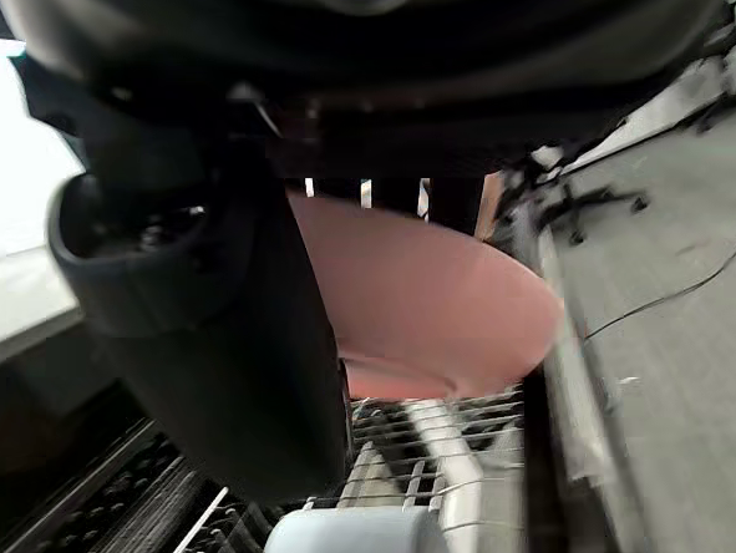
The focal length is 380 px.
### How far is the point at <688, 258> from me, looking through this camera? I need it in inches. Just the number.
43.3

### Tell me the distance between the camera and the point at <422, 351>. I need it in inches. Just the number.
4.0

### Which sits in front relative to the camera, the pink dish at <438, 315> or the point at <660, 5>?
point at <660, 5>

